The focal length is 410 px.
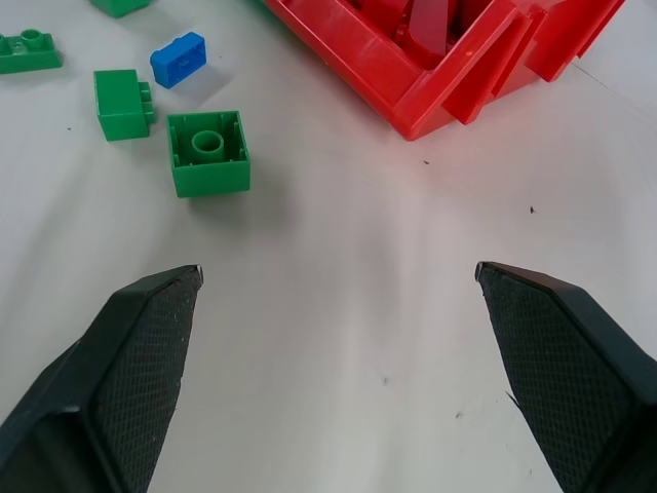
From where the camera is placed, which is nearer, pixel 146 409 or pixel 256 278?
pixel 146 409

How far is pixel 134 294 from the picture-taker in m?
0.074

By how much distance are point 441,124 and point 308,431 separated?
0.180m

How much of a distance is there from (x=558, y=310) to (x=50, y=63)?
0.848ft

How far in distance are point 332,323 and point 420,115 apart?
10.3 centimetres

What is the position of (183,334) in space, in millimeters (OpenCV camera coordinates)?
(-31, 20, 90)

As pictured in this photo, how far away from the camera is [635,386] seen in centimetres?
5.7

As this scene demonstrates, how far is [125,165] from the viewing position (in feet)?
0.654

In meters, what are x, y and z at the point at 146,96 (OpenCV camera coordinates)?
(-0.089, -0.075, 0.202)

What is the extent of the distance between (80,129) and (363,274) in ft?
0.537

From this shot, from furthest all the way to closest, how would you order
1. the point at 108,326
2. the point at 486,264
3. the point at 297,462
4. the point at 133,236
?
the point at 133,236
the point at 297,462
the point at 486,264
the point at 108,326

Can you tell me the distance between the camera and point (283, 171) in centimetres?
21.0

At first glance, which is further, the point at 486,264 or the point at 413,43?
the point at 413,43

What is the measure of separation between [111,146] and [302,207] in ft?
0.338

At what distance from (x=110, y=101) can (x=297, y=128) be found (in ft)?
0.308

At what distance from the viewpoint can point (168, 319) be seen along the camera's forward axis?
0.081m

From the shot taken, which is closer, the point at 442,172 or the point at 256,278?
the point at 256,278

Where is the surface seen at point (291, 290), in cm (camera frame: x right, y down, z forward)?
(-1.4, 1.9, 17.5)

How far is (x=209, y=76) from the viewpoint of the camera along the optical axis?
242 millimetres

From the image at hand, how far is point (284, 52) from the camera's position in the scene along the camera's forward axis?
26.2 cm

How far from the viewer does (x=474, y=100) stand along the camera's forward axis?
206 mm

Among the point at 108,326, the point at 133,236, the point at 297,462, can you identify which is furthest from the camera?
the point at 133,236

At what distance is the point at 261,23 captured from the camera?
0.276 m
